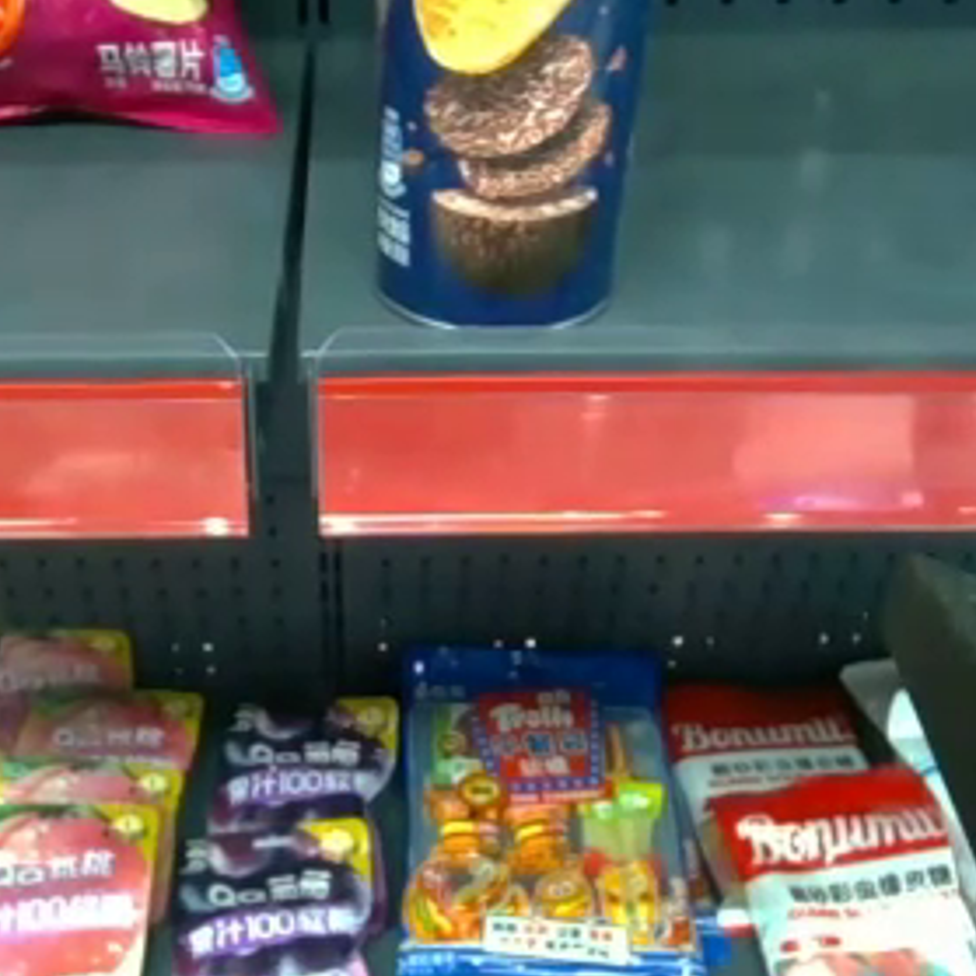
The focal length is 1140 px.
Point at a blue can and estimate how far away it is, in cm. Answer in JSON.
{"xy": [512, 68], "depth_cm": 25.0}
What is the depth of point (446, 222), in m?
0.28
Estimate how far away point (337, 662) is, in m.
0.75
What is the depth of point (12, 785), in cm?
66.2
